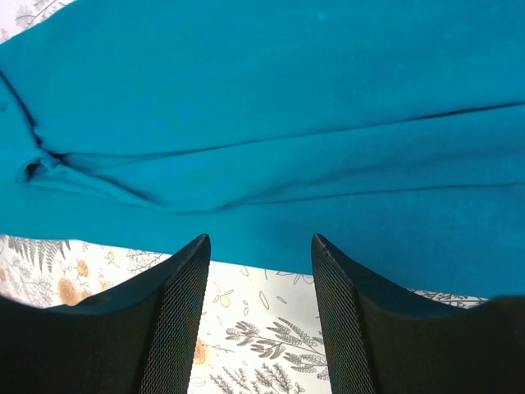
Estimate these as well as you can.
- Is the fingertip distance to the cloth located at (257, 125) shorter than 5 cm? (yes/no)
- no
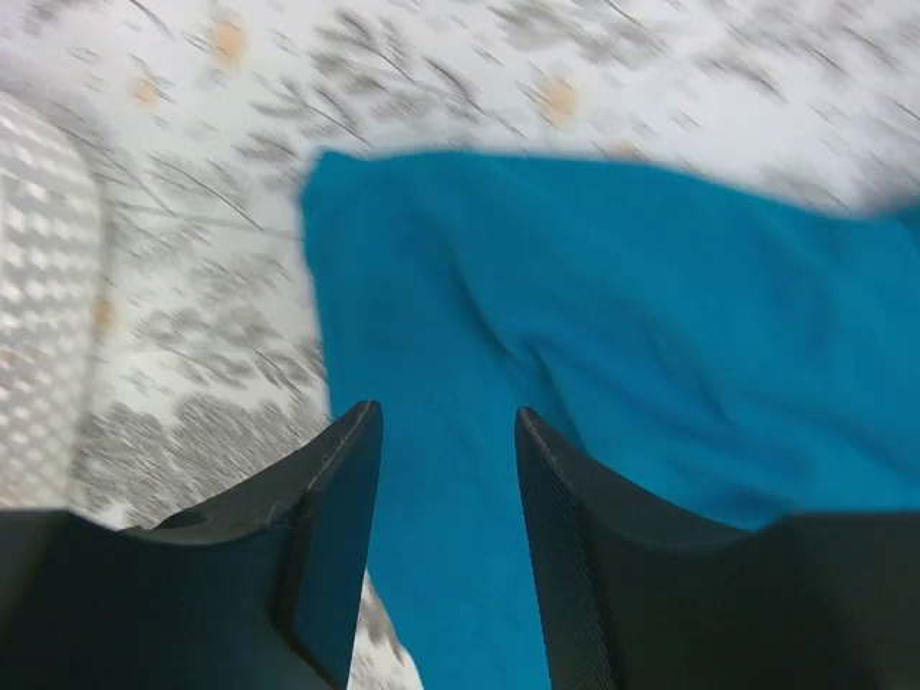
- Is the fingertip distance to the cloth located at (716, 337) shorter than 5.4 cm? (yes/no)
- no
